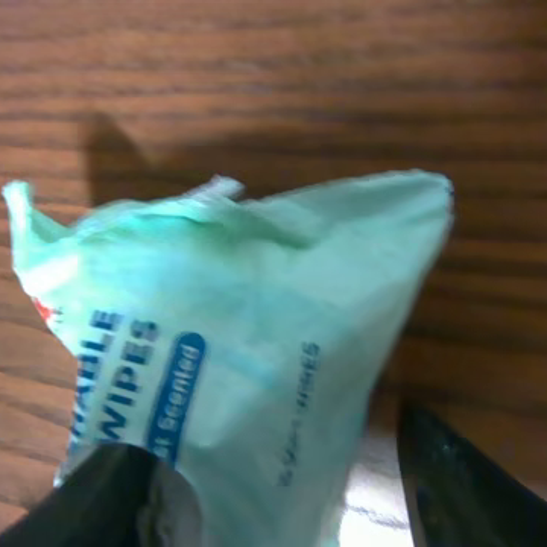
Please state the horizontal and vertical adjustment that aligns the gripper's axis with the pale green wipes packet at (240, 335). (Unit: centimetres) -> 0.4 to the left, then 3.2 up
